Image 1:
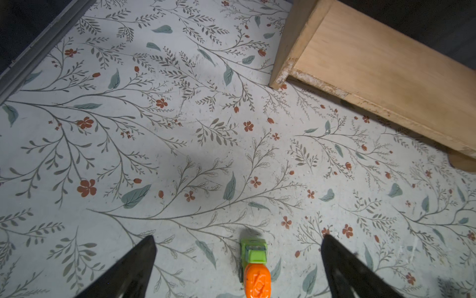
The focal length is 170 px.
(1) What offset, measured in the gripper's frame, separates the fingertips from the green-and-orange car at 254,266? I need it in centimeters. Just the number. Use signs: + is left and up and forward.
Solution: [-1.8, -8.5, 3.9]
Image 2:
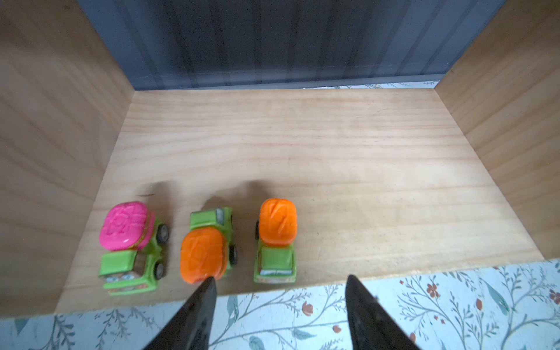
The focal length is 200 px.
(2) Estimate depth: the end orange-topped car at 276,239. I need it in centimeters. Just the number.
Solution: 12.5
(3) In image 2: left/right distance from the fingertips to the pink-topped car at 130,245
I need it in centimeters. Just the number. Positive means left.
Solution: 9.1
